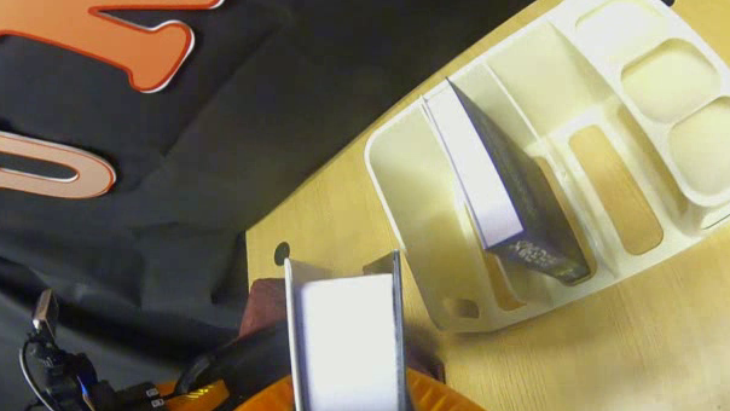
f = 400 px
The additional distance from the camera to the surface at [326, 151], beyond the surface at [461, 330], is 33 centimeters.
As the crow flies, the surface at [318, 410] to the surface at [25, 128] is 58 centimeters.
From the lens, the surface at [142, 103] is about 44 centimeters away.
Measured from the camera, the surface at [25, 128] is 39 centimeters away.
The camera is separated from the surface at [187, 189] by 67 centimeters.
